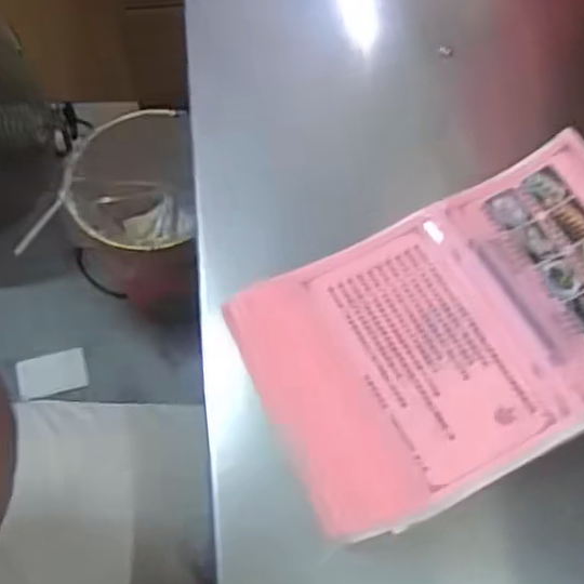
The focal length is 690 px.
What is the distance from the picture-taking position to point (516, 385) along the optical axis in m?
0.31

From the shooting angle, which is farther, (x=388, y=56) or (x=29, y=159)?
(x=29, y=159)

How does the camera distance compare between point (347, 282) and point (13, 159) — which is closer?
point (347, 282)

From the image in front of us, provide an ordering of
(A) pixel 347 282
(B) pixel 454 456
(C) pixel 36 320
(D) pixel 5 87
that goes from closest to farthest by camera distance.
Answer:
(B) pixel 454 456, (A) pixel 347 282, (D) pixel 5 87, (C) pixel 36 320

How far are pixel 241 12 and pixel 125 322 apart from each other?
1.988ft

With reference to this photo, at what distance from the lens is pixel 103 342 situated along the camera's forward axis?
1.06 metres

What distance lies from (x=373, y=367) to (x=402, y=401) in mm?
21

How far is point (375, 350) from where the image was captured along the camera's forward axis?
316 mm

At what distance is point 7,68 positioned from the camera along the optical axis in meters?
0.94

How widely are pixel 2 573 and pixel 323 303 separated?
0.901 ft

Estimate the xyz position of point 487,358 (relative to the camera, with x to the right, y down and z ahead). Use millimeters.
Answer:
(88, 31, 314)

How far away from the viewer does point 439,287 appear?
0.33 m

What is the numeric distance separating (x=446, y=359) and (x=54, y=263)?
0.90 meters

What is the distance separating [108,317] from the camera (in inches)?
42.75

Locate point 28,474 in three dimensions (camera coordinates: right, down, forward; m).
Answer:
(-0.176, 0.122, 0.450)

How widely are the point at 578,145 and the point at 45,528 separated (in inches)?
15.17

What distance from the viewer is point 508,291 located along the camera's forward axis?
32.8 centimetres

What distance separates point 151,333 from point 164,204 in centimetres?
20.0

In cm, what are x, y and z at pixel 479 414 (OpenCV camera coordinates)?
(8.2, 5.5, 30.2)

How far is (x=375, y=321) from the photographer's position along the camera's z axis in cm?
32.3

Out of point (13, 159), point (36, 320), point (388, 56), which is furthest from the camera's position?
point (13, 159)

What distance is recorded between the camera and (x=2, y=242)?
41.43 inches

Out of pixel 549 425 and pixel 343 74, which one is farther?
pixel 343 74
